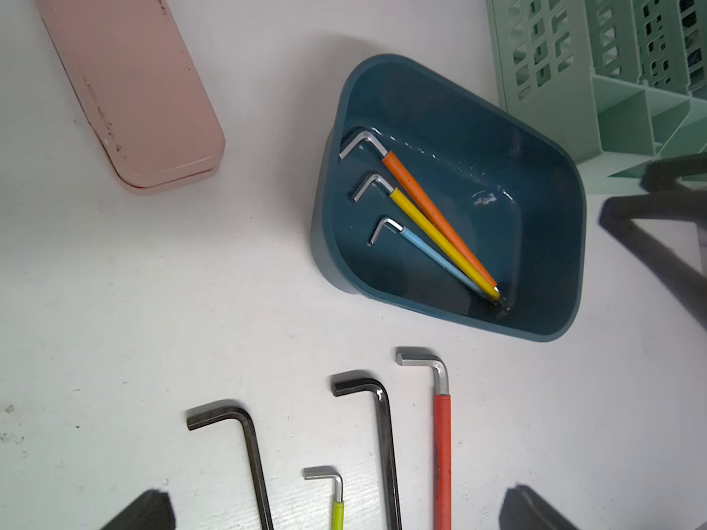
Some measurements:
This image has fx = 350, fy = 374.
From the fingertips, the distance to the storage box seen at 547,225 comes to 34.1 centimeters.
